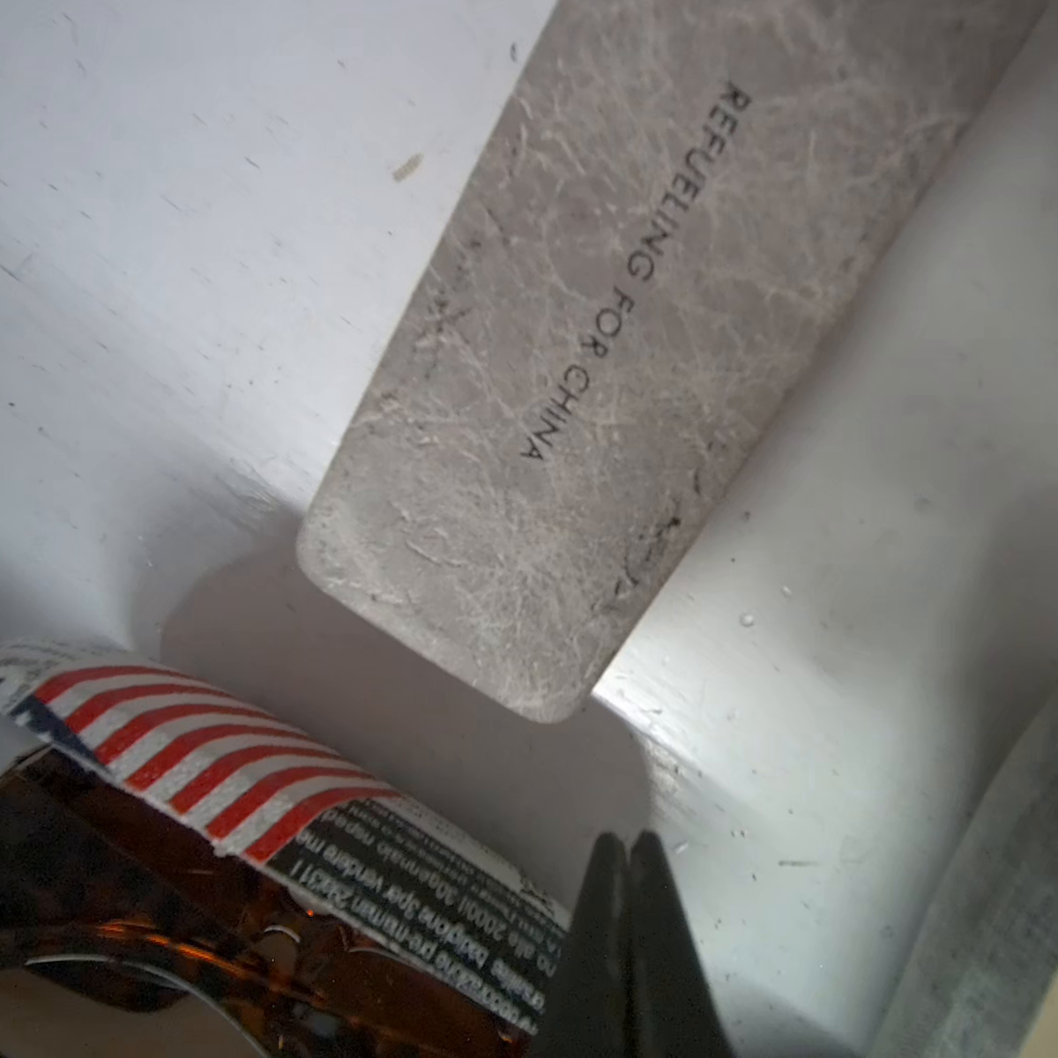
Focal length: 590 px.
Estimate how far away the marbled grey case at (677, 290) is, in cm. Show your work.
Real size ≈ 6.4 cm
Edges: (479, 160), (802, 373)
Size in pixels = √((802 − 479)² + (373 − 160)²) = 387 px
Depth = focal length × real size ÷ size in pixels = 590 × 6.4 ÷ 387 = 9.8 cm
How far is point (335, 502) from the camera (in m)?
0.11
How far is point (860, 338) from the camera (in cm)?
13.0
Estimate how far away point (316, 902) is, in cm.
10.9
